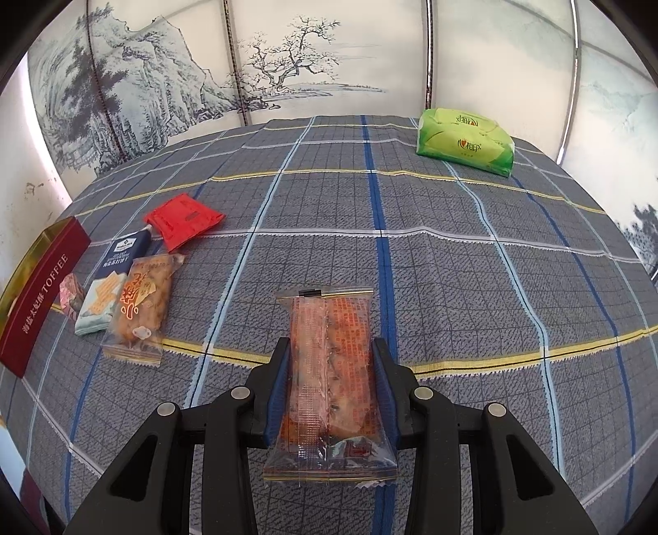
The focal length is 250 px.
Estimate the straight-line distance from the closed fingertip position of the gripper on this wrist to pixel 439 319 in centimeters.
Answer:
6.4

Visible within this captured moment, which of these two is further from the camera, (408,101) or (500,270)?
(408,101)

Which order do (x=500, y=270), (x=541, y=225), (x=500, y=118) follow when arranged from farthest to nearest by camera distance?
(x=500, y=118) > (x=541, y=225) > (x=500, y=270)

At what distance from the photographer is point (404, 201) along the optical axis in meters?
0.22

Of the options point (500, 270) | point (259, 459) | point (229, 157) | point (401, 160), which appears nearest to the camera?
point (259, 459)

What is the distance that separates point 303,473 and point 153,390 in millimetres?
104

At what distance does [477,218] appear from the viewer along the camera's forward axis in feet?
0.65

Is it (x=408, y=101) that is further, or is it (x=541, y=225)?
(x=408, y=101)

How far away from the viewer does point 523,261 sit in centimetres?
16.1

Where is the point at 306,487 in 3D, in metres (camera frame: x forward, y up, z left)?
(0.084, -0.092, 0.010)

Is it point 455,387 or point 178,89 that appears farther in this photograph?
point 178,89

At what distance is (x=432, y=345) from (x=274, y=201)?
0.620ft

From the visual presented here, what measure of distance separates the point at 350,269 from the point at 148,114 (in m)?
0.84

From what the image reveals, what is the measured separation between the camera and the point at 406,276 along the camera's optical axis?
0.526ft

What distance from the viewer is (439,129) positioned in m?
0.26

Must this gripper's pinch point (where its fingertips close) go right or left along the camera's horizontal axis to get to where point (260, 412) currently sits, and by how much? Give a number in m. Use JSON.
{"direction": "left", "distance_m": 0.023}

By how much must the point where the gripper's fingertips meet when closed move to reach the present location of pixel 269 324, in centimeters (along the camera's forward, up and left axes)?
(1.5, 1.0, 3.7)

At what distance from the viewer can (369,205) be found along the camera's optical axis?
21.6 cm

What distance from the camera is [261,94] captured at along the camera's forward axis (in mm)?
522

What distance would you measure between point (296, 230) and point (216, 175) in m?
0.18

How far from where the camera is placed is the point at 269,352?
13.2 cm

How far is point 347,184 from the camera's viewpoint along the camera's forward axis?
24.5 cm

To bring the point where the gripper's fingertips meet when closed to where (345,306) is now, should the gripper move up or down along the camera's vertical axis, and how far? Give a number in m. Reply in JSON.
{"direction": "up", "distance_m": 0.023}

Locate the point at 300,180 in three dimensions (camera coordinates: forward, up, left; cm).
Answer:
(25.7, 10.6, 3.2)

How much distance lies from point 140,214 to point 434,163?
38.9 centimetres

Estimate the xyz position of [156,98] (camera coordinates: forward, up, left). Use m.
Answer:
(0.474, 0.539, 0.517)

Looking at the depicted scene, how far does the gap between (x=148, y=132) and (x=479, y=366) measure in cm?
94.9
